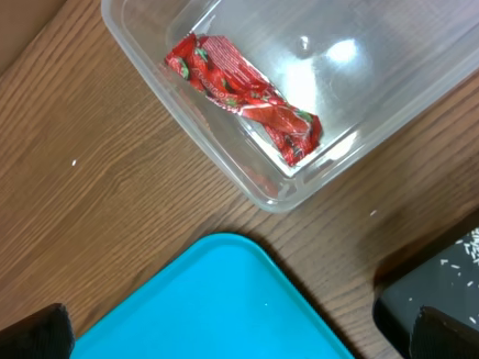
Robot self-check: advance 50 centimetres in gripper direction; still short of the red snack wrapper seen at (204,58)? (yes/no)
No.
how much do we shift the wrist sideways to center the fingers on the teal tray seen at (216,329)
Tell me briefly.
2.4 centimetres to the left or so.
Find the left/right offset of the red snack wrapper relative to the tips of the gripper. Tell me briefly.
About 2.8 centimetres to the left.
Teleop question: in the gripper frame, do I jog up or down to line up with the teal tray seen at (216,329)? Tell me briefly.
Move down.
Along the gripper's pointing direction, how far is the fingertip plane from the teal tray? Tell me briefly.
Around 19.5 centimetres to go.
